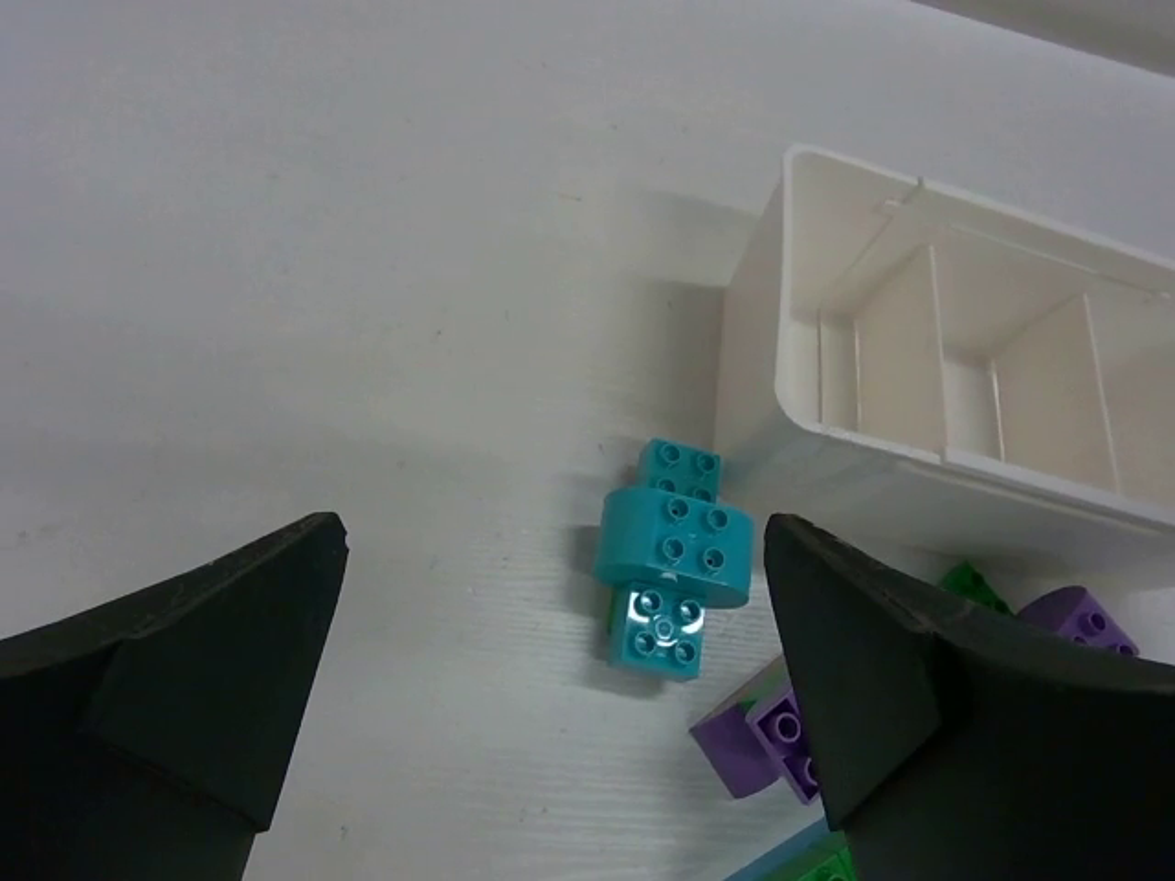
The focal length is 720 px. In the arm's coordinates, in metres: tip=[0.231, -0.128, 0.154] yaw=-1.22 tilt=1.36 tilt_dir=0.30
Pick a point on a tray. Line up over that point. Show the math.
Tray: pixel (762, 351)
Spot straight below the gripper: (486, 660)
Offset right in the picture ≈ 0.094 m
Offset up in the picture ≈ 0.108 m
Picture right, in the arm's axes = (cos(yaw), sin(yaw)) = (cos(-1.22), sin(-1.22)) = (0.344, -0.939)
Picture up, in the arm's axes = (-sin(yaw), cos(yaw)) = (0.939, 0.344)
Move = offset right · picture right + offset up · picture up = 0.094 · (0.344, -0.939) + 0.108 · (0.939, 0.344) = (0.134, -0.051) m
Goal = tip + move = (0.231, -0.128) + (0.134, -0.051) = (0.365, -0.179) m
Distance to move = √(0.134² + (-0.051)²) = 0.143 m
Lined up before the move (within 0.02 m)? 0.143 ≥ 0.02, so no
